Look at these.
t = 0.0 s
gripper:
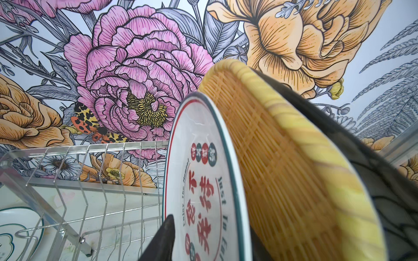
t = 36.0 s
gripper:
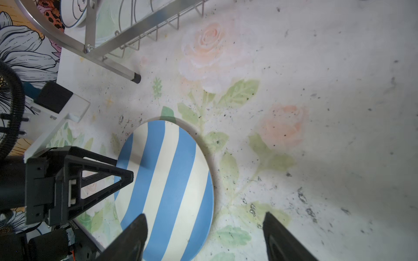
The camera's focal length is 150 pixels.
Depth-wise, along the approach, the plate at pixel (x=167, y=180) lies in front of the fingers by 10.9 centimeters.
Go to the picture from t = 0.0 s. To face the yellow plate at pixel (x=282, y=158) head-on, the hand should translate 4.3 centimeters right and 4.1 centimeters up.
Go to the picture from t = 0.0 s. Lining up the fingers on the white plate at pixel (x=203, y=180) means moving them 0.2 centimeters left and 0.1 centimeters up.
